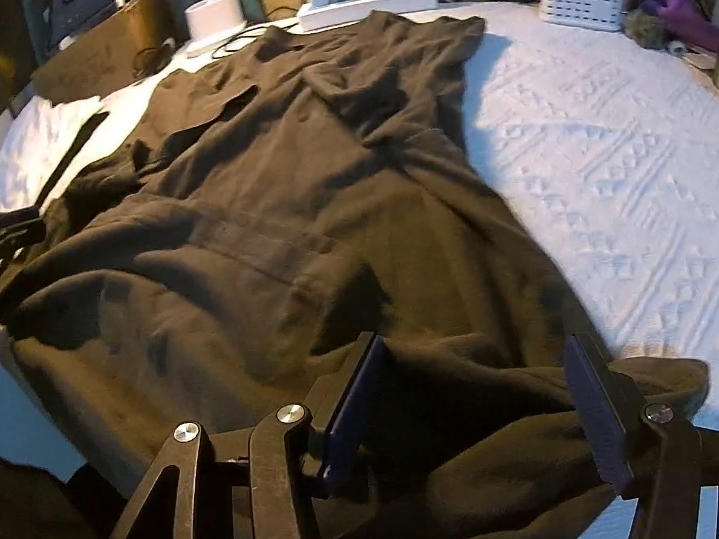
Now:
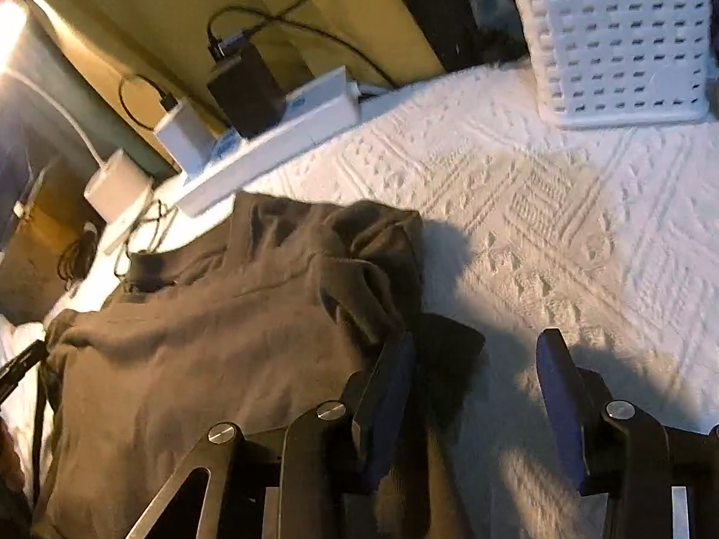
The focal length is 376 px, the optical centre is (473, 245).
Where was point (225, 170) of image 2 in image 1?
[346, 8]
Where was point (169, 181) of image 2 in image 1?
[264, 23]
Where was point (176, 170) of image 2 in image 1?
[275, 17]
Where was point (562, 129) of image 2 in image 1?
[548, 22]
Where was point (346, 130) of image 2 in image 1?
[429, 9]
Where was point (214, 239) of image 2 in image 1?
[343, 30]
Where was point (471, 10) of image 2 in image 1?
out of view
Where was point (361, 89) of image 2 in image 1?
out of view
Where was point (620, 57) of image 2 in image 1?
out of view
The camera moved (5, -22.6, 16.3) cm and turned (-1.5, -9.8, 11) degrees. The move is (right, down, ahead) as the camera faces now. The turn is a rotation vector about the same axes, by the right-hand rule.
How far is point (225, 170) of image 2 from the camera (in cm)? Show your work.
In image 1: (346, 8)
Lens distortion: too large to triangulate
Estimated depth ≈ 25.0 cm
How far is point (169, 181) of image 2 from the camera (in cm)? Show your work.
In image 1: (264, 23)
Lens distortion: too large to triangulate
Estimated depth ≈ 33.7 cm
